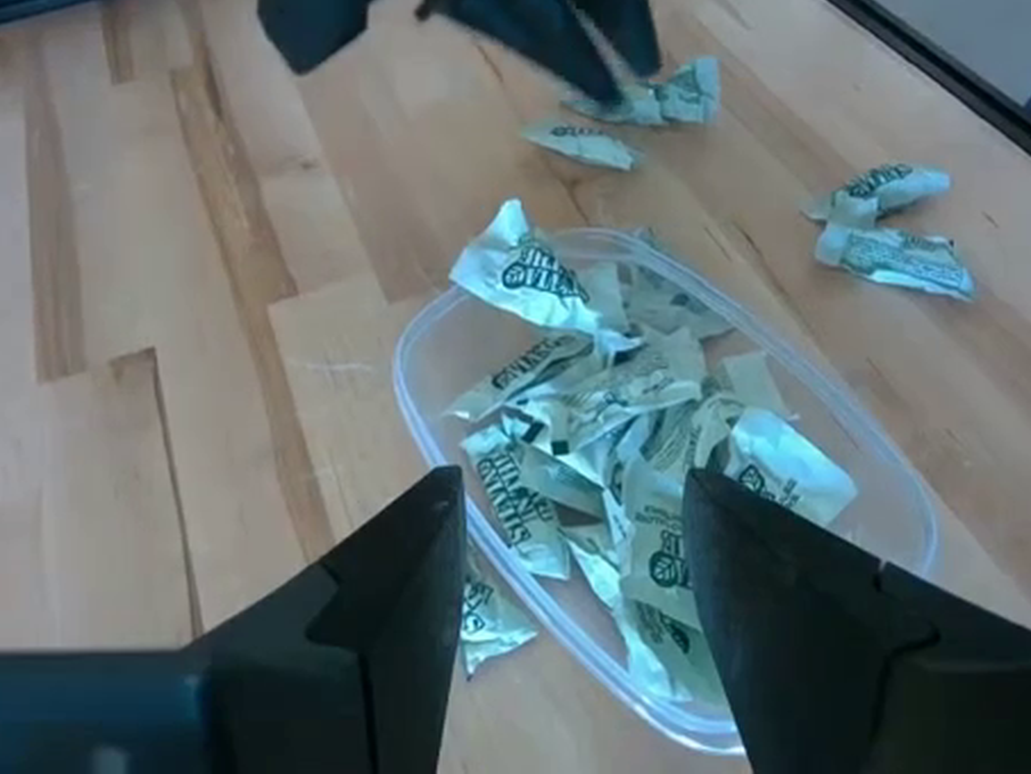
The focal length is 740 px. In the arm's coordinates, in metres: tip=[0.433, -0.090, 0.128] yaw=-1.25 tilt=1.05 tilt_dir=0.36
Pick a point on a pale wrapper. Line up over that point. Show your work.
Pale wrapper: pixel (904, 260)
Spot straight below the gripper: (579, 714)
Error right in the picture: about 0.127 m
Error up in the picture: about 0.147 m
Picture right, in the arm's axes = (cos(yaw), sin(yaw)) = (cos(-1.25), sin(-1.25)) = (0.315, -0.949)
Picture up, in the arm's axes = (-sin(yaw), cos(yaw)) = (0.949, 0.315)
Move = error right * picture right + error up * picture up = 0.127 * (0.315, -0.949) + 0.147 * (0.949, 0.315) = (0.180, -0.074) m
Target = tip + move = (0.433, -0.090) + (0.180, -0.074) = (0.613, -0.164) m
Length of the move = sqrt(0.180^2 + (-0.074)^2) = 0.195 m
Lined up before the move (within 0.02 m)? 0.195 >= 0.02, so no
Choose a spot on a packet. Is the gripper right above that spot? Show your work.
Packet: pixel (576, 140)
Spot straight below the gripper: (579, 714)
Error right in the picture: about 0.012 m
Error up in the picture: about 0.219 m
Picture right, in the arm's axes = (cos(yaw), sin(yaw)) = (cos(-1.25), sin(-1.25)) = (0.315, -0.949)
Picture up, in the arm's axes = (-sin(yaw), cos(yaw)) = (0.949, 0.315)
Move = error right * picture right + error up * picture up = 0.012 * (0.315, -0.949) + 0.219 * (0.949, 0.315) = (0.212, 0.058) m
Target = tip + move = (0.433, -0.090) + (0.212, 0.058) = (0.645, -0.032) m
Length of the move = sqrt(0.212^2 + 0.058^2) = 0.220 m
Lined up (within 0.02 m)? 0.220 >= 0.02, so no
